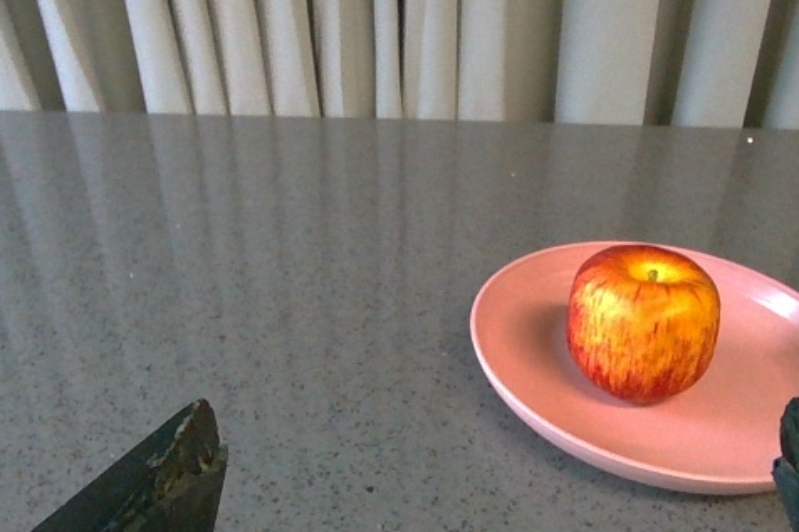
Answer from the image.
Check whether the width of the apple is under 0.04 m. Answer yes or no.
No
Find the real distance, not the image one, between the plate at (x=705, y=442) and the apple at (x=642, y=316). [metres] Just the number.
0.070
